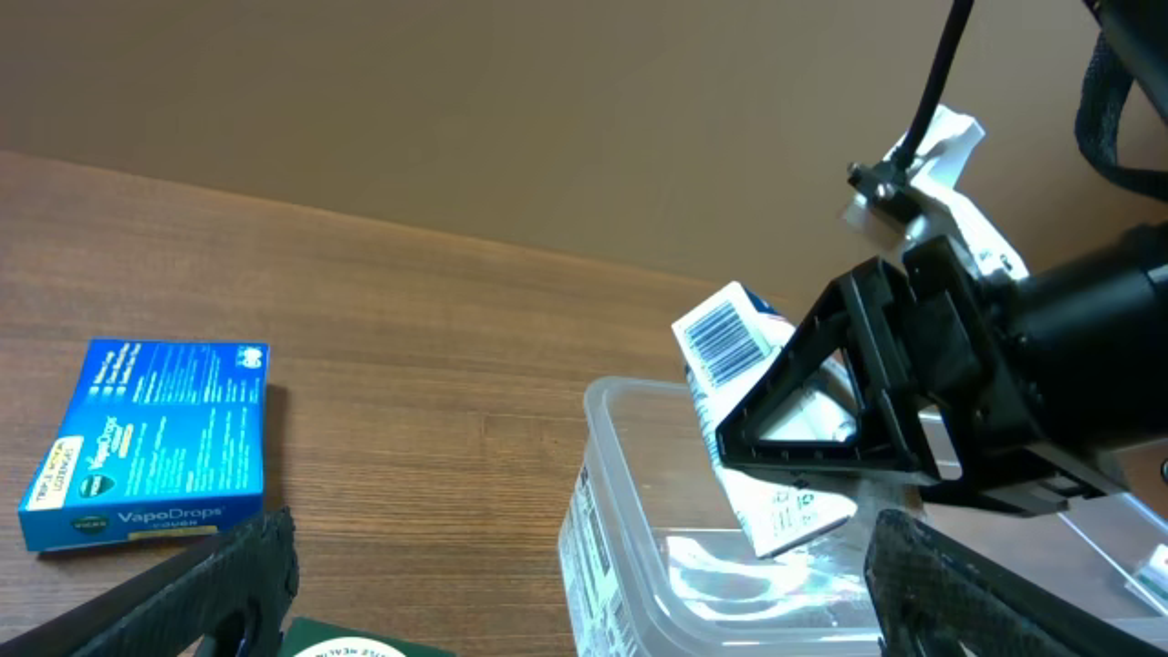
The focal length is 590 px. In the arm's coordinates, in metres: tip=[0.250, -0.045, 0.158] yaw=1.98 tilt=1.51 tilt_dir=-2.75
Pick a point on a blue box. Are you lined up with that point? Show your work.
Blue box: at (152, 466)
Where the gripper would land if lowered vertically: below the image
Offset right in the image ≈ -0.146 m
Offset up in the image ≈ 0.121 m
Image right, in the arm's axes = (cos(yaw), sin(yaw)) = (cos(1.98), sin(1.98)) = (-0.398, 0.917)
Image up, in the arm's axes = (-sin(yaw), cos(yaw)) = (-0.917, -0.398)
Move = offset right × image right + offset up × image up = -0.146 × (-0.398, 0.917) + 0.121 × (-0.917, -0.398) = (-0.053, -0.182) m
Target = tip + move = (0.250, -0.045) + (-0.053, -0.182) = (0.197, -0.227) m
Length of the move = √((-0.053)² + (-0.182)²) = 0.190 m
Lined up (within 0.02 m)? 0.190 ≥ 0.02, so no
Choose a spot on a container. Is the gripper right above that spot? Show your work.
Container: at (763, 599)
Where the gripper would land if lowered vertically: below the image
Offset right in the image ≈ 0.154 m
Offset up in the image ≈ 0.141 m
Image right, in the arm's axes = (cos(yaw), sin(yaw)) = (cos(1.98), sin(1.98)) = (-0.398, 0.917)
Image up, in the arm's axes = (-sin(yaw), cos(yaw)) = (-0.917, -0.398)
Move = offset right × image right + offset up × image up = 0.154 × (-0.398, 0.917) + 0.141 × (-0.917, -0.398) = (-0.191, 0.085) m
Target = tip + move = (0.250, -0.045) + (-0.191, 0.085) = (0.059, 0.040) m
Length of the move = √((-0.191)² + 0.085²) = 0.209 m
Lined up (within 0.02 m)? 0.209 ≥ 0.02, so no
